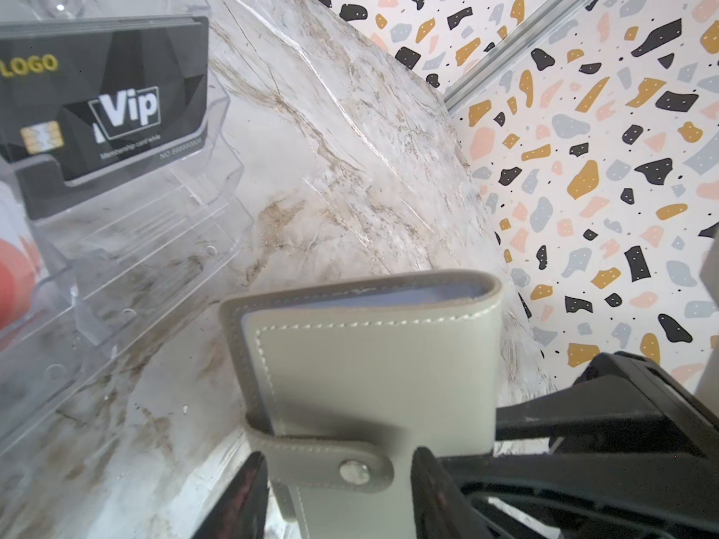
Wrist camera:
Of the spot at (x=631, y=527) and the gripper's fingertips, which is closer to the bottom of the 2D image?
the spot at (x=631, y=527)
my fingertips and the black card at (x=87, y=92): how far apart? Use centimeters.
roughly 14.1cm
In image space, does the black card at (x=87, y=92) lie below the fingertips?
nope
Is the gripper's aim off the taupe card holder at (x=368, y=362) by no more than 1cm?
nope
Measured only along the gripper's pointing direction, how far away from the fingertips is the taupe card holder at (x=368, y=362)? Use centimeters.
roughly 0.8cm
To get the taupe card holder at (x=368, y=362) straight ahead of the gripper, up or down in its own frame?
up
